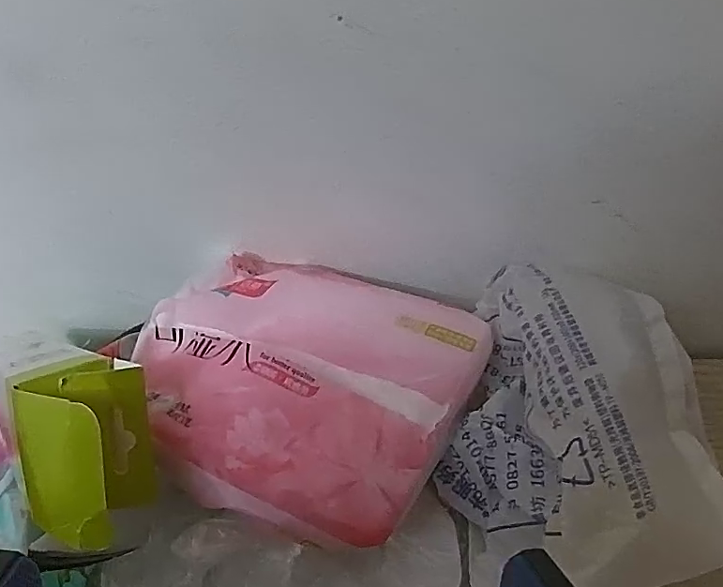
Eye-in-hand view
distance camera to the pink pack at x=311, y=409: 20 centimetres
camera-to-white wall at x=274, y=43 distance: 19 centimetres
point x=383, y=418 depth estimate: 20 centimetres
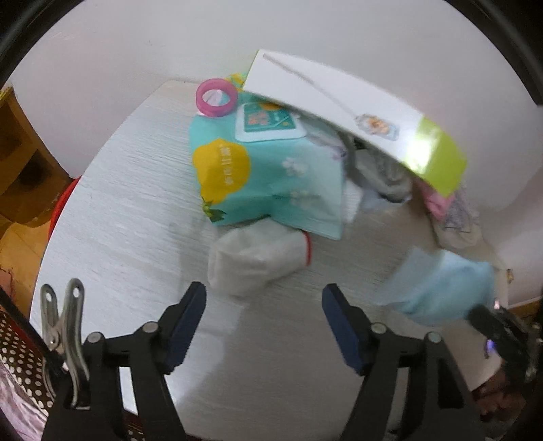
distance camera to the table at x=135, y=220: 16 centimetres
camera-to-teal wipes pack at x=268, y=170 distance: 17 centimetres
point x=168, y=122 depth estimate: 20 centimetres
